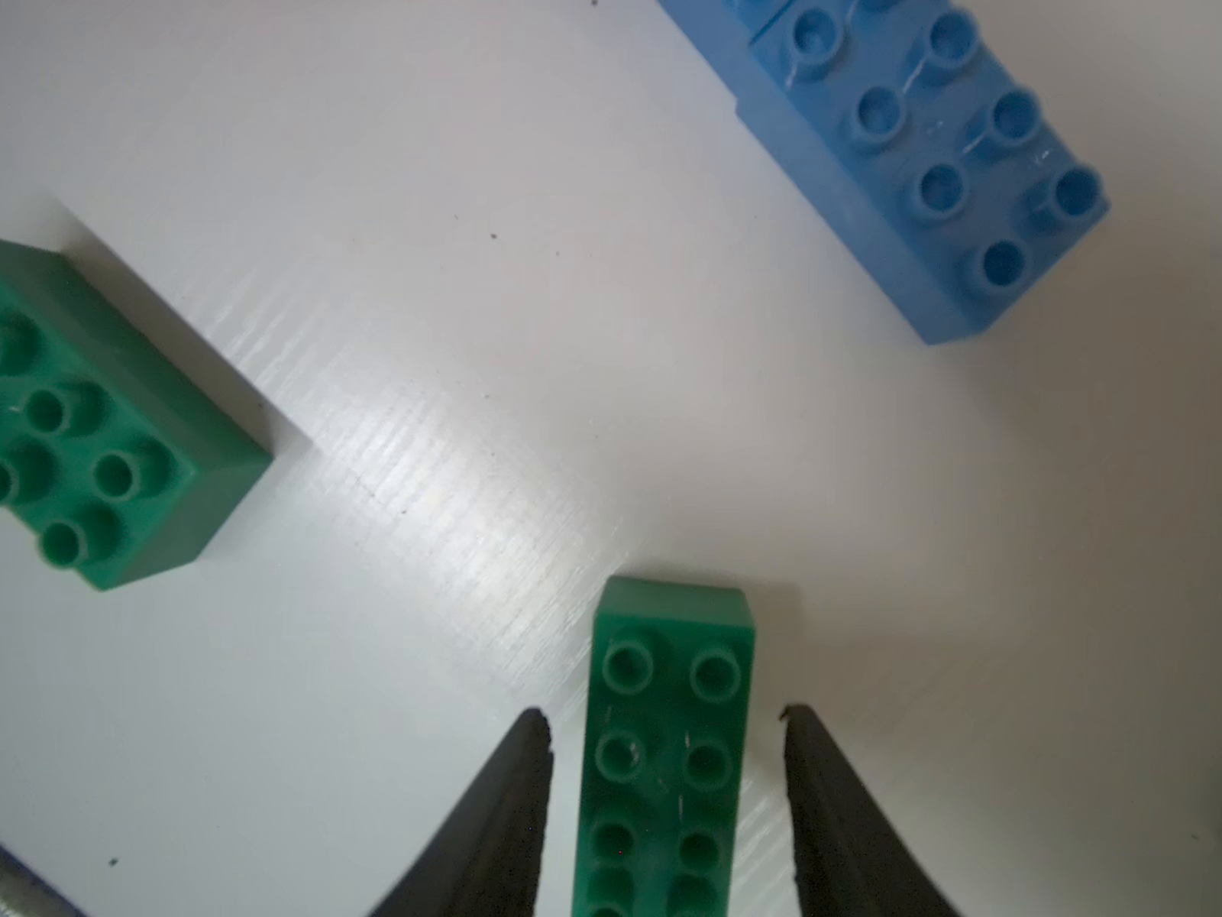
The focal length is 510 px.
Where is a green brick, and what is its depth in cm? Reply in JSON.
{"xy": [664, 762], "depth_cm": 9.5}
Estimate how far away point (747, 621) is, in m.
0.097
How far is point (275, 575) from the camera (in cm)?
11.8
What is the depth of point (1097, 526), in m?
0.122
